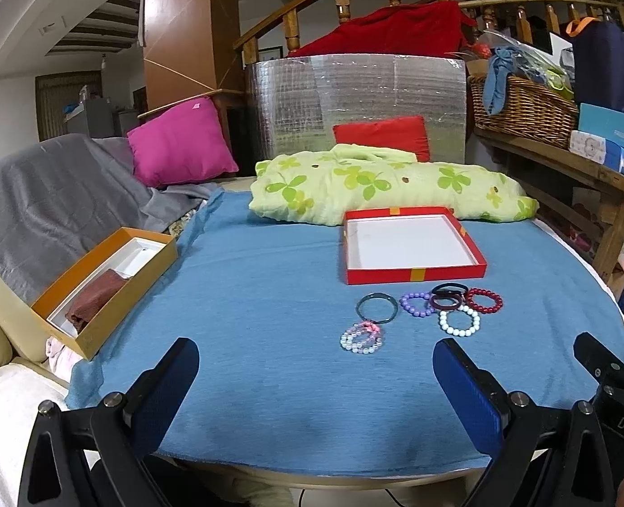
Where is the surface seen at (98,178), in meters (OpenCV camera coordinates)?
(-0.684, -0.247, 0.669)

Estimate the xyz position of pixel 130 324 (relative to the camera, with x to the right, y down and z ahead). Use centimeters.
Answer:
(-34.6, 13.2, 43.0)

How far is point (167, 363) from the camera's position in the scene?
82 mm

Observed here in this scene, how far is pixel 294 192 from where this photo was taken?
2.282 ft

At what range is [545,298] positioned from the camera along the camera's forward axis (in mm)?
366

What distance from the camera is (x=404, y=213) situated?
673 millimetres

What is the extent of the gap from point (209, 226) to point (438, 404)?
2.362 feet

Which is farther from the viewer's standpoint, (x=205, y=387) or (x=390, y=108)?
(x=390, y=108)

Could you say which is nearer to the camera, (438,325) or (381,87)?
(438,325)

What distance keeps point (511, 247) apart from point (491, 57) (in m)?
0.698

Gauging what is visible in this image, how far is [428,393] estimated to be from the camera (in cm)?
28.1

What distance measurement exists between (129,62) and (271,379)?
19.061ft

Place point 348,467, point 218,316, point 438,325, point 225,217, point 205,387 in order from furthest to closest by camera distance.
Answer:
point 225,217 → point 218,316 → point 438,325 → point 205,387 → point 348,467

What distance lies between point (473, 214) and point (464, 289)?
0.338 m

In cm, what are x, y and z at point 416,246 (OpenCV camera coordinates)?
(22.2, -1.6, 55.8)

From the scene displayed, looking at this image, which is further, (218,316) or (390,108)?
(390,108)

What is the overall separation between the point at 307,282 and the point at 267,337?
5.44 inches

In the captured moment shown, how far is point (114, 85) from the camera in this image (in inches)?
126.27

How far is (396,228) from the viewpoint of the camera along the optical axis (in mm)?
635

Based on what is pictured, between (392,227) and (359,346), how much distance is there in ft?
1.211

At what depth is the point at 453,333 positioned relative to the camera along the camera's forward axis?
344 millimetres

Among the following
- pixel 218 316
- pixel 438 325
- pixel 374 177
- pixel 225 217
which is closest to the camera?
pixel 438 325

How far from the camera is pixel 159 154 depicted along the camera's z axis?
2.741ft
